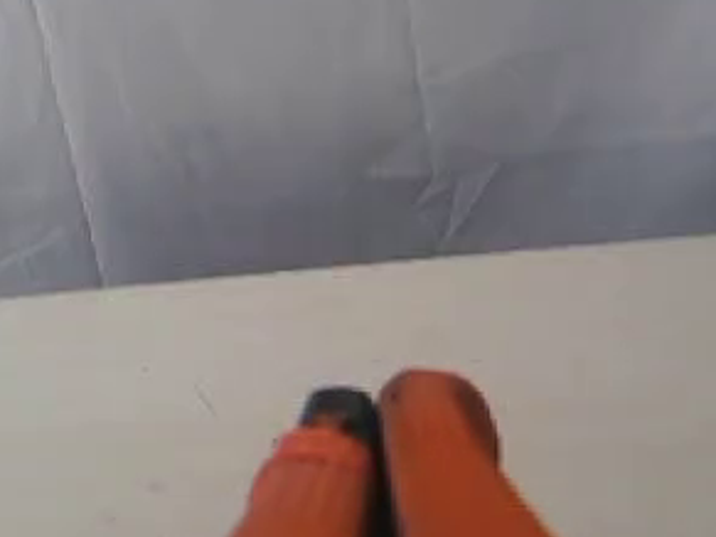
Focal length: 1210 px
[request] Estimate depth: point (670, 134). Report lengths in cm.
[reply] ~80.5 cm
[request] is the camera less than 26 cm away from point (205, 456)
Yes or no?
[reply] no
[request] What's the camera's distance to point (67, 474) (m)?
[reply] ~0.575 m
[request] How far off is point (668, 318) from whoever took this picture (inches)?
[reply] ~25.1 in
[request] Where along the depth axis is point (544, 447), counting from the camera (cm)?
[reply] ~55.2 cm
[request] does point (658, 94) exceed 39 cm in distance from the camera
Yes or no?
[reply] yes
